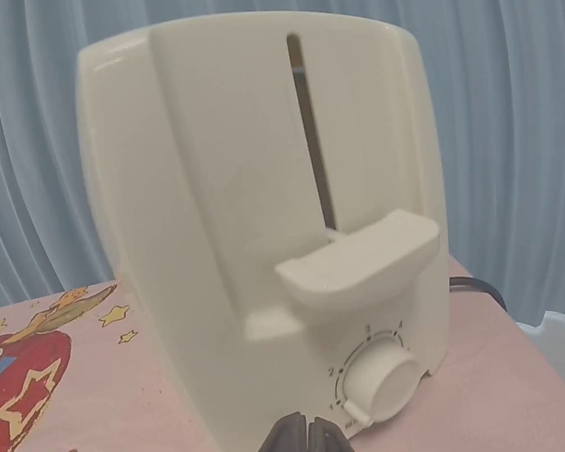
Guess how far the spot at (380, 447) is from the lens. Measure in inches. 3.9 in
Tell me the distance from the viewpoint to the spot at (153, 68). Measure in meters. 0.060 m
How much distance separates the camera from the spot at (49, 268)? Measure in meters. 0.948 m
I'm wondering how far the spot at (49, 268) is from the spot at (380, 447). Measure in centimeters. 125.9 cm
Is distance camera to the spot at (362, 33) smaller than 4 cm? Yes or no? no
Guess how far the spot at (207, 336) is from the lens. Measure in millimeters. 71 mm
